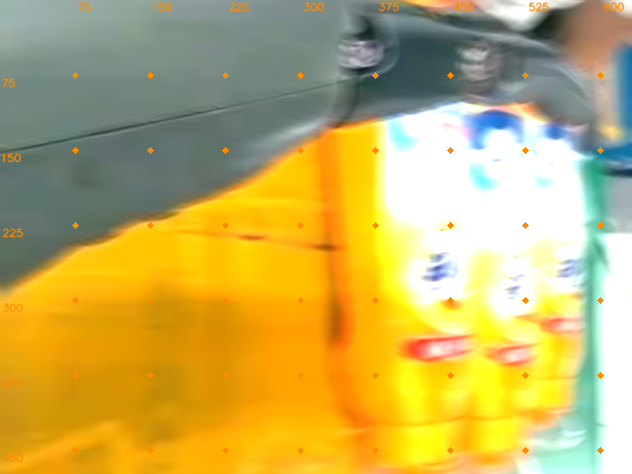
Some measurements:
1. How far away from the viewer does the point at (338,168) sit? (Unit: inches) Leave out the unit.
14.2
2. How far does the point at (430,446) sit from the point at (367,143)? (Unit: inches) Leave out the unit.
6.8
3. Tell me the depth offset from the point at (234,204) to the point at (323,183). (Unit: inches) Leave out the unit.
2.0
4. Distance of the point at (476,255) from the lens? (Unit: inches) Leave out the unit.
15.7
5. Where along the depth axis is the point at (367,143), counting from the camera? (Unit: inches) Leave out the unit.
13.7
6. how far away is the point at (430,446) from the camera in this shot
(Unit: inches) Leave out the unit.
13.9
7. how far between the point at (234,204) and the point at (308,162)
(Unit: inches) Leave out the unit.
2.4
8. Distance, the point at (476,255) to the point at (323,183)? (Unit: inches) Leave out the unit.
4.2
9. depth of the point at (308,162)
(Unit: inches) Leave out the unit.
14.6
